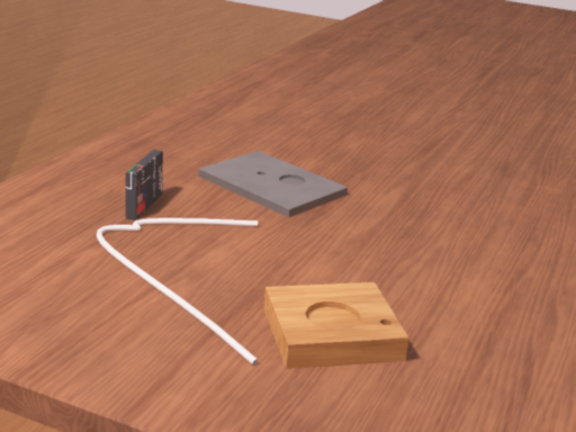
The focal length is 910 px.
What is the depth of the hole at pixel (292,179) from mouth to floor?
0.4 cm
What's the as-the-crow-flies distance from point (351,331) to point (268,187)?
30.2 cm
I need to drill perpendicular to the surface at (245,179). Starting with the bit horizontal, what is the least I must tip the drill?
90°
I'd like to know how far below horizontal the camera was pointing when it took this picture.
25°
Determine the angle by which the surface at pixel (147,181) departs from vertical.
0°
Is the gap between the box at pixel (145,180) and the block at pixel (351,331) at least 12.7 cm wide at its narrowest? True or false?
true
